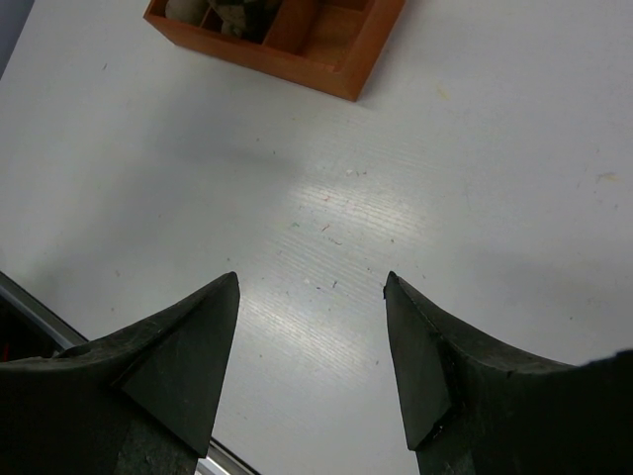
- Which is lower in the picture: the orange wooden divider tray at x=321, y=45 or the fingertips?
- The fingertips are lower in the picture.
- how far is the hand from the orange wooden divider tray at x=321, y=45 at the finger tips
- About 319mm straight-line.
